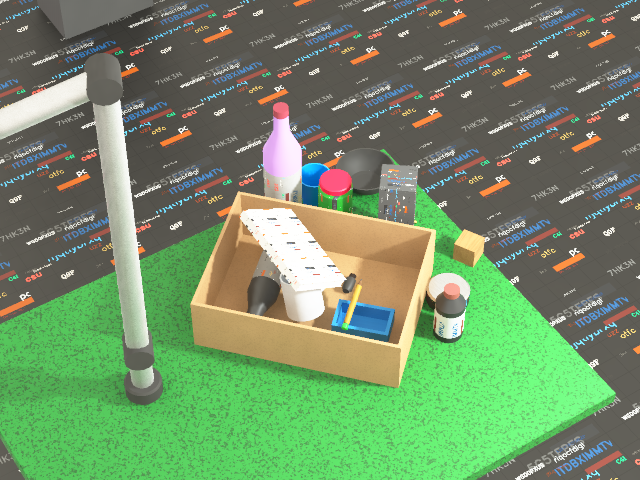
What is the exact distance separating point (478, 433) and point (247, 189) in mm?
1832

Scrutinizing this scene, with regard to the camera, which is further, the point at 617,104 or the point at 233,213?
the point at 617,104

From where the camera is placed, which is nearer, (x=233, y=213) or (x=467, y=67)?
(x=233, y=213)

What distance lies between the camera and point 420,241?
295.1cm

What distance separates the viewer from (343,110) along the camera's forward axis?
4.668m

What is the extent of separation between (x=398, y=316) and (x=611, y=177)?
1728 millimetres

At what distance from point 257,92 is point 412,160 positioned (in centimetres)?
55.9

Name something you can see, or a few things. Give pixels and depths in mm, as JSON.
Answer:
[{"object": "bottle", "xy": [282, 159], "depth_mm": 2949}, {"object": "block", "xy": [468, 248], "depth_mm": 2993}]

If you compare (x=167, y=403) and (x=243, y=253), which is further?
(x=243, y=253)

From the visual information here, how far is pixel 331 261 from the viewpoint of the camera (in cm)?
289.0

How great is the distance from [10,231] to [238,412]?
1747 mm

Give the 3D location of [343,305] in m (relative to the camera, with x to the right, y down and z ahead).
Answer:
(0.045, 0.126, 2.919)

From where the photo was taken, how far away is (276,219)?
2.892 meters

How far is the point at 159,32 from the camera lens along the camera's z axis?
491.7 cm

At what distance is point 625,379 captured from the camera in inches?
156.50

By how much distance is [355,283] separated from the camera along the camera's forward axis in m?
2.988

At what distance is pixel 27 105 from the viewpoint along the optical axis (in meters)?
2.241

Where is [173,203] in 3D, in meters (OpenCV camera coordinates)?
(-0.426, -0.106, 4.404)
